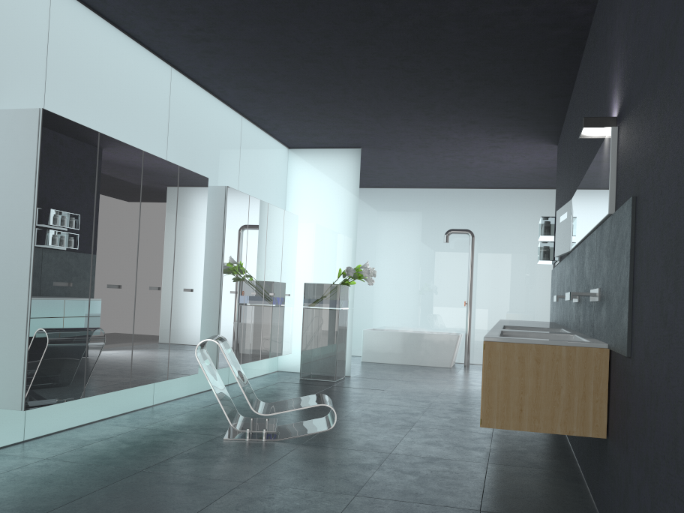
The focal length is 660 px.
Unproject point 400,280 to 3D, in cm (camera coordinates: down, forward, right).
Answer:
(52, 1461, 130)

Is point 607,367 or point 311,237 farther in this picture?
point 311,237

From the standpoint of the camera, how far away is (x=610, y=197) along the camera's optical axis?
4001 mm

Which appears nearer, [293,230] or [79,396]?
[79,396]

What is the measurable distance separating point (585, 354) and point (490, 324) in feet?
33.8

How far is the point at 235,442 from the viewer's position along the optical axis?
566 centimetres

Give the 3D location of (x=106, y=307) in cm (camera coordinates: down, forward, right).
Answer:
(44, 576, -203)

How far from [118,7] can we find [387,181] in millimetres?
8628

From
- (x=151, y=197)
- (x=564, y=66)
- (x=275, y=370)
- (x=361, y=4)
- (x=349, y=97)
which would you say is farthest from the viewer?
(x=275, y=370)

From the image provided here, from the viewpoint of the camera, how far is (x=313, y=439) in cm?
595

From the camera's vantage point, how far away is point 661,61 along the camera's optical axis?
2.86 meters

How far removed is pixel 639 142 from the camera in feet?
10.8

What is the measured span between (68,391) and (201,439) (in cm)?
118

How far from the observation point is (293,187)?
11310 millimetres

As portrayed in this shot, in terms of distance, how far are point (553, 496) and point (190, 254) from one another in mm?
4458

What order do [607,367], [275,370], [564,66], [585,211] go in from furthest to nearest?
[275,370]
[564,66]
[585,211]
[607,367]

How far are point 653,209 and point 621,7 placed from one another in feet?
6.08

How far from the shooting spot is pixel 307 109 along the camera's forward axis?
8.98m

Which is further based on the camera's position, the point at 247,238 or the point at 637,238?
the point at 247,238

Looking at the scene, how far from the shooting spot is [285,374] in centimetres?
1074

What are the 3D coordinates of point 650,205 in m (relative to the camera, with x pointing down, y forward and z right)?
(-0.22, 2.94, 1.37)

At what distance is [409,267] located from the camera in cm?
1459

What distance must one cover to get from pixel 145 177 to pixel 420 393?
493 cm
